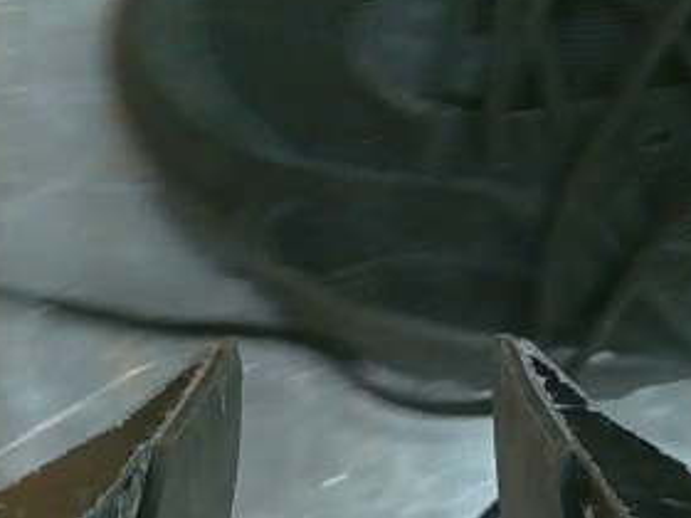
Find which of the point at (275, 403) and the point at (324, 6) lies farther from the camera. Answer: the point at (275, 403)
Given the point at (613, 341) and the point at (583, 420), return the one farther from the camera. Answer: the point at (613, 341)
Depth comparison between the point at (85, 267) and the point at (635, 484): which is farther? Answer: the point at (85, 267)
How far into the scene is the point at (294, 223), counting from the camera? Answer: 21.6 cm
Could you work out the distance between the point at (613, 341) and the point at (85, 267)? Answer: 13.7 cm
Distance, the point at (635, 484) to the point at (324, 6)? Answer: 14.1 cm
